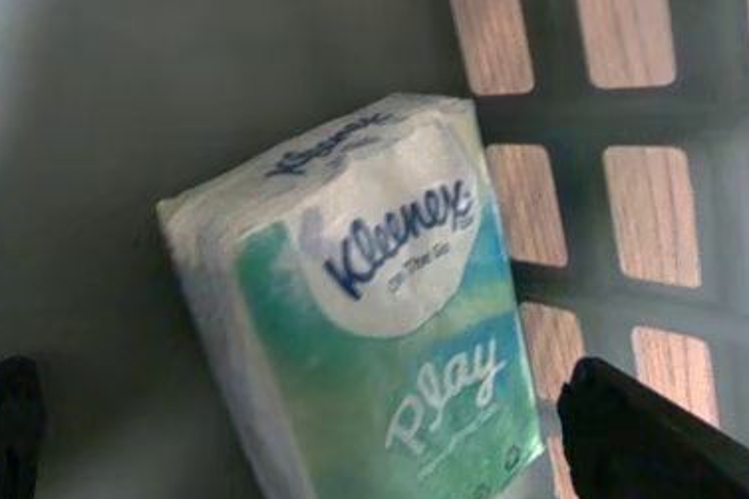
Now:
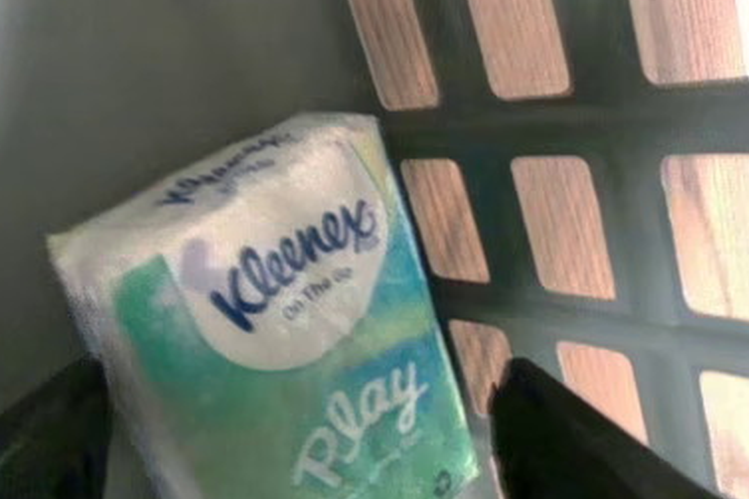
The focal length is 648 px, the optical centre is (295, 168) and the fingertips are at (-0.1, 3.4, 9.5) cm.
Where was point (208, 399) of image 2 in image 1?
[315, 362]
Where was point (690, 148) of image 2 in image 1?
out of view
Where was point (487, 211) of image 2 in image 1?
[573, 197]
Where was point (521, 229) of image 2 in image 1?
[606, 216]
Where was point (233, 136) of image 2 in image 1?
[327, 114]
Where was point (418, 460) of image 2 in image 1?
[492, 433]
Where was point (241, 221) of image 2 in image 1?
[352, 194]
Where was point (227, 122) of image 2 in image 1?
[319, 101]
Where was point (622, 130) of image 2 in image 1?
[725, 123]
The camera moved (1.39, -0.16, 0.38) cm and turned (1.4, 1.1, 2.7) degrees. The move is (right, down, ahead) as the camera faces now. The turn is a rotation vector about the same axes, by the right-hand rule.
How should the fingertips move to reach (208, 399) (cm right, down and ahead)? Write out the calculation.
Match in image 1: (315, 362)
Lens distortion: small
Without the rotation = (315, 362) rotated by (-1.4, -1.1, -2.7) degrees = (312, 378)
Shift in x = 312 − 208 = 104 px
Pixels from centre = 312 − 295 = 17 px
Depth = (focal length × move right − pixels from centre × move ahead) / shift = (648 × 1.39 − 17 × 0.38) / 104 = (900.72 − 6.46) / 104 = 894.26 / 104 = 8.6 cm
Right of the camera = (x − centre x) × depth / focal length = (208 − 295) × 8.6 / 648 = -1.2 cm
Down from the camera = (y − centre y) × depth / focal length = (399 − 168) × 8.6 / 648 = 3.1 cm
From the fingertips = (right, down, depth) − fingertips = (-1.2, 3.1, 8.6) − (-0.1, 3.4, 9.5) = (-1.1, -0.3, -0.9) cm
Between the fingers? yes
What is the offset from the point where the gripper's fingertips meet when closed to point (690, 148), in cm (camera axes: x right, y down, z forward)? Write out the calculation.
Match in image 1: out of view, so can't triangulate
Depth ≈ 8.2 cm
Right of the camera = (x − centre x) × depth / focal length = (690 − 295) × 8.2 / 648 = 5.0 cm
Down from the camera = (y − centre y) × depth / focal length = (148 − 168) × 8.2 / 648 = -0.3 cm
From the fingertips = (right, down, depth) − fingertips = (5.0, -0.3, 8.2) − (-0.1, 3.4, 9.5) = (5.1, -3.7, -1.3) cm
Between the fingers? no
